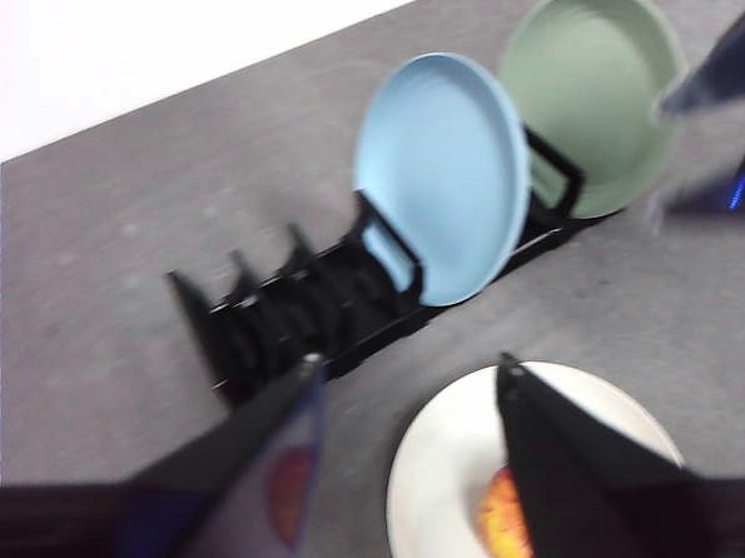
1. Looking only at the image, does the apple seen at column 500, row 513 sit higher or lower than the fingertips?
The apple seen at column 500, row 513 is lower in the image.
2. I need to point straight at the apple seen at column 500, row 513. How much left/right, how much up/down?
54 millimetres to the right and 191 millimetres down, roughly.
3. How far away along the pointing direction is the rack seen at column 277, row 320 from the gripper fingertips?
323 millimetres from the fingertips.
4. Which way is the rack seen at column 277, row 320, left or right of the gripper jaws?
Left, that's it.
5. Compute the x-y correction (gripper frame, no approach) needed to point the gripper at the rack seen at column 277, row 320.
To center the rack seen at column 277, row 320 on the tool axis, the gripper moves 114 millimetres to the left and 149 millimetres down.
